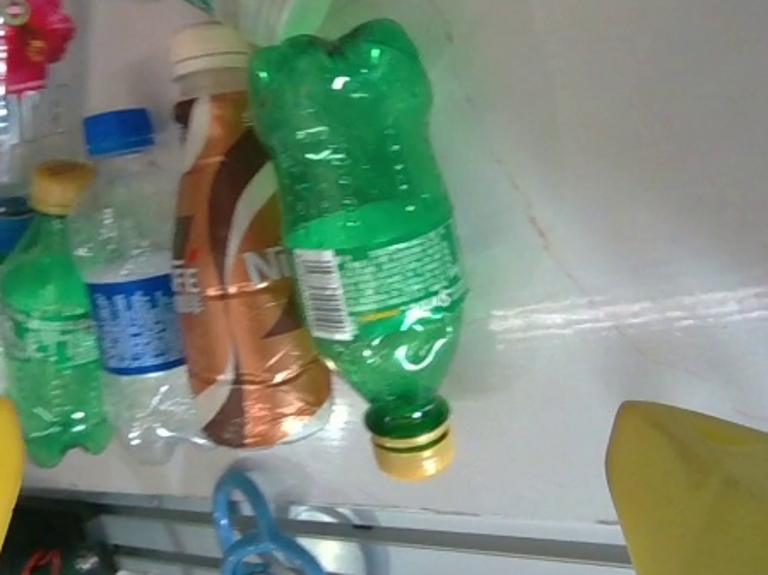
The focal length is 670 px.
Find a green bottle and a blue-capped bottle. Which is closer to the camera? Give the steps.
Green bottle: at (341, 106), depth ≈ 20.3 cm
Blue-capped bottle: at (122, 223), depth ≈ 28.3 cm
Depths: 20.3 < 28.3
Closer to the camera: green bottle
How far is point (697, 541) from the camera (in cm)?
7.5
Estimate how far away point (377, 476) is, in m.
0.30
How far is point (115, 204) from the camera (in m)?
0.29
